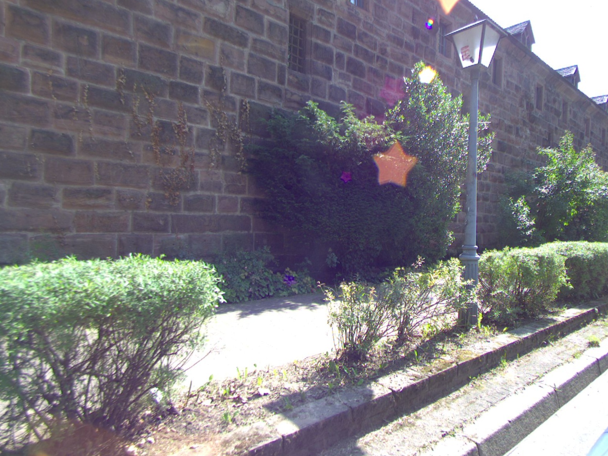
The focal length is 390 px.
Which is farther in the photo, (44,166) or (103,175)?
(103,175)

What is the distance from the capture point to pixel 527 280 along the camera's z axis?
462 cm

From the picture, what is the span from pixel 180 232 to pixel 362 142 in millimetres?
3999

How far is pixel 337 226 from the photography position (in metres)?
7.91

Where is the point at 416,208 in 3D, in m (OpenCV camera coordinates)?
(2.68, -0.44, 9.20)

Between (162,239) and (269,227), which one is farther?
(269,227)

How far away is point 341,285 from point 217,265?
9.25ft

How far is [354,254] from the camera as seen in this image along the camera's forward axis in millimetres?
8415

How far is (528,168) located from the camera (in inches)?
688

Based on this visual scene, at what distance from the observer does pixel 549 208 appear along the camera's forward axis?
14.0 m

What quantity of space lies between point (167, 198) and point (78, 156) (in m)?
1.53

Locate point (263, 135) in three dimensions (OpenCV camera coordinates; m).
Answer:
(-0.87, -1.92, 8.48)

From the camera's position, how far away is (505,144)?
15.8 m

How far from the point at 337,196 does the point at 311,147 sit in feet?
3.57

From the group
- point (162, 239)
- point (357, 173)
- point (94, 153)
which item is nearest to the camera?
point (94, 153)

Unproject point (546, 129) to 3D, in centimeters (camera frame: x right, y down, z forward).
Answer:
(1196, -466, 1880)

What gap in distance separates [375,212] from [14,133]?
6.36m

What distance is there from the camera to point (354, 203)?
8152 millimetres

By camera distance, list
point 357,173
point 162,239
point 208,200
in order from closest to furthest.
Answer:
point 162,239 → point 208,200 → point 357,173

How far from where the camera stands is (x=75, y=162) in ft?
20.5

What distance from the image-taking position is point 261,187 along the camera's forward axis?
8403 millimetres

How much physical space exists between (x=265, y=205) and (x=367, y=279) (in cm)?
274
